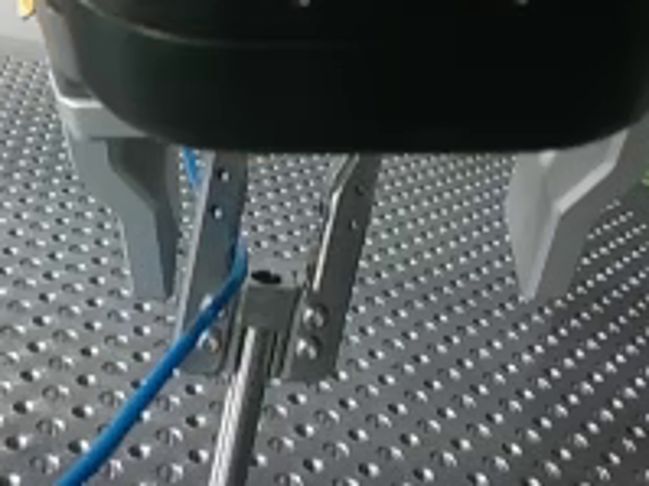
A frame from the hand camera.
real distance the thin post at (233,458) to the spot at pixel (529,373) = 26 centimetres
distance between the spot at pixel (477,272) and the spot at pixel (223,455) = 35 centimetres
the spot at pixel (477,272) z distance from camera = 53 centimetres
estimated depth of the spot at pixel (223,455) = 20 centimetres
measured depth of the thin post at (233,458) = 20 centimetres
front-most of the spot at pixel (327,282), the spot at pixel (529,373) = the spot at pixel (327,282)
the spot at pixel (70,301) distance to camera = 41 centimetres
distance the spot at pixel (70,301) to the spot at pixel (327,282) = 25 centimetres
